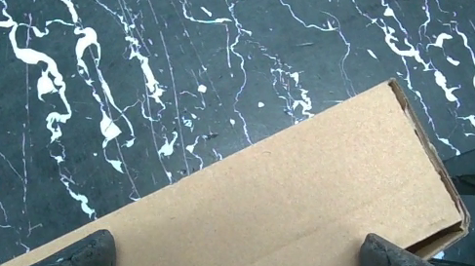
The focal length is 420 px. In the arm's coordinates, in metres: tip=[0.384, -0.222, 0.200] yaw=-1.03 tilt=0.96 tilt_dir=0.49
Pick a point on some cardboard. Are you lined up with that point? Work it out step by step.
Cardboard: pixel (238, 242)
Going straight down, the gripper lands at: (237, 237)
Offset right in the picture: about 0.000 m
Offset up in the picture: about -0.001 m
Picture right, in the arm's axes = (cos(yaw), sin(yaw)) = (cos(-1.03), sin(-1.03)) = (0.515, -0.857)
Picture up, in the arm's axes = (-sin(yaw), cos(yaw)) = (0.857, 0.515)
Move = offset right * picture right + offset up * picture up = 0.000 * (0.515, -0.857) + (-0.001) * (0.857, 0.515) = (-0.001, -0.001) m
New position = tip + move = (0.384, -0.222) + (-0.001, -0.001) = (0.383, -0.223) m
Distance to move = sqrt((-0.001)^2 + (-0.001)^2) = 0.001 m
Lined up (within 0.02 m)? 0.001 < 0.02, so yes
